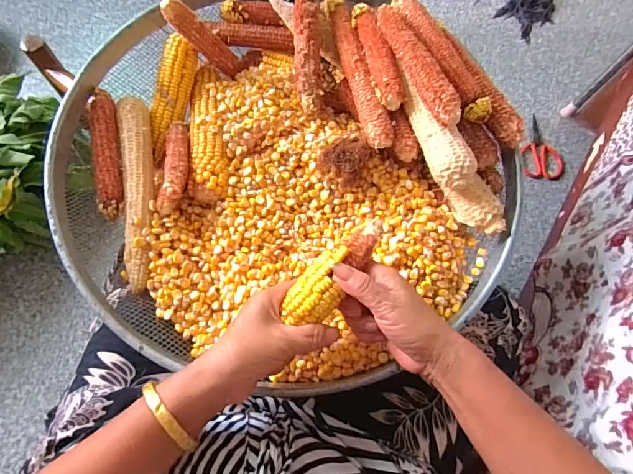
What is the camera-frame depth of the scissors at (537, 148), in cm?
97.8
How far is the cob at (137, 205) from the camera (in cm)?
45.6
